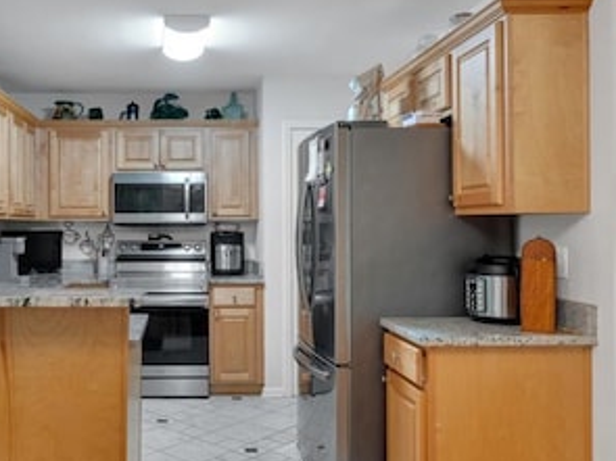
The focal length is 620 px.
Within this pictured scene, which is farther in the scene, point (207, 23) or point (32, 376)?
point (207, 23)

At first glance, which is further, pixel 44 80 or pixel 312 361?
pixel 44 80

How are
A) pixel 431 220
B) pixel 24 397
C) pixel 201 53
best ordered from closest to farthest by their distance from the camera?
pixel 24 397
pixel 431 220
pixel 201 53

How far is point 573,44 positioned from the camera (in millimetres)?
2492

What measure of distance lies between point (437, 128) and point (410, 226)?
1.51ft

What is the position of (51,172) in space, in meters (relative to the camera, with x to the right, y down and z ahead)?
(-2.10, -0.48, 4.75)

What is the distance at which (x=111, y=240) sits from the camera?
198 inches

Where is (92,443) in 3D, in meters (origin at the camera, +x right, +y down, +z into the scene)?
(-0.75, 0.74, 2.07)

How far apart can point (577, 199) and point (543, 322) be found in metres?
0.49

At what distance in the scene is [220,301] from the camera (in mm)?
4752

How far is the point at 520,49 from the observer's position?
246 cm

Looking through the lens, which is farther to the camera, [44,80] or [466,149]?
[44,80]

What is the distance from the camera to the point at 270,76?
4.76 metres

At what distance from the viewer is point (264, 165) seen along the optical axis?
4828mm

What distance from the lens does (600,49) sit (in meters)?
2.45

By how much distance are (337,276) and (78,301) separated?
4.23 ft

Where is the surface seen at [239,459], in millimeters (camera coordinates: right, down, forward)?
(-404, 1283, 3489)

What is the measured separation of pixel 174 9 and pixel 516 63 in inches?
65.4

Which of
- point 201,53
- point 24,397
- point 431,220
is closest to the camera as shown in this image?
point 24,397

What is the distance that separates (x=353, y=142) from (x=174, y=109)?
2.49 m

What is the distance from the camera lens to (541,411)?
2545mm

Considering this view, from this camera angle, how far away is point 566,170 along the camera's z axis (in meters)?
2.51

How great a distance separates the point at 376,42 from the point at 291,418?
254cm
